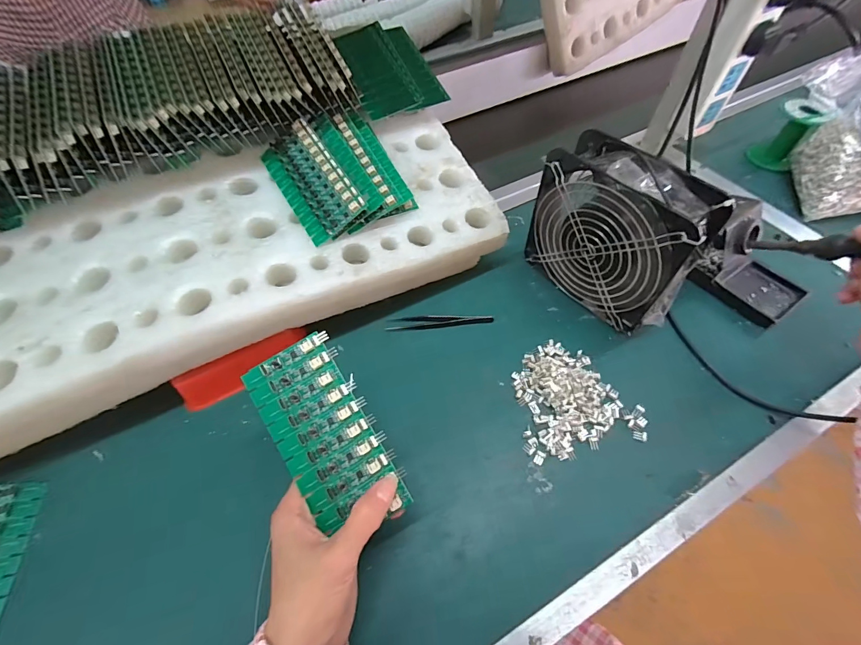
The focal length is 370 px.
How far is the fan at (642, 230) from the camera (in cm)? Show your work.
Edges: (545, 157), (699, 258)
Real size across the view: about 18.0 cm
Size in the image = sqrt((699 - 545)^2 + (258 - 157)^2) = 184 px
Distance from the camera = focal length * real size / size in the image = 370 * 18.0 / 184 = 36.2 cm
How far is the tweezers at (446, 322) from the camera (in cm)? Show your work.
Edges: (387, 327), (494, 319)
Real size across the view: about 11.8 cm
Size in the image = sqrt((494 - 387)^2 + (327 - 319)^2) = 107 px
Distance from the camera = focal length * real size / size in the image = 370 * 11.8 / 107 = 40.8 cm
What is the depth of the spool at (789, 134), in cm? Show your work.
Edges: (814, 101), (761, 168)
Real size across the view: about 11.8 cm
Size in the image = sqrt((814 - 761)^2 + (168 - 101)^2) = 85 px
Distance from the camera = focal length * real size / size in the image = 370 * 11.8 / 85 = 51.4 cm
